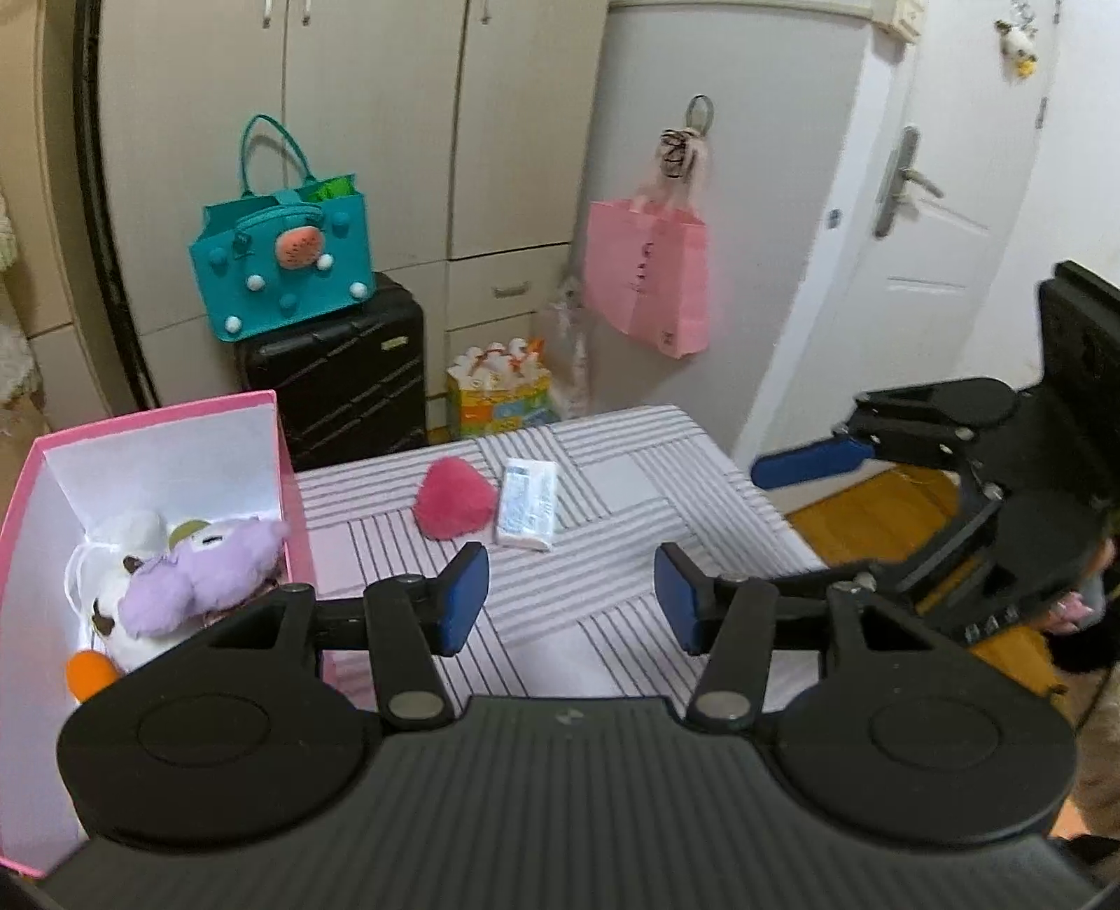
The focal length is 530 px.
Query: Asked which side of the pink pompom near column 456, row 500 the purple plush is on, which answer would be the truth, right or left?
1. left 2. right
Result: 1
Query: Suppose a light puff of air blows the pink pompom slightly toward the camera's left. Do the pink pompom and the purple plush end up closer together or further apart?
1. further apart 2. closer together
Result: 2
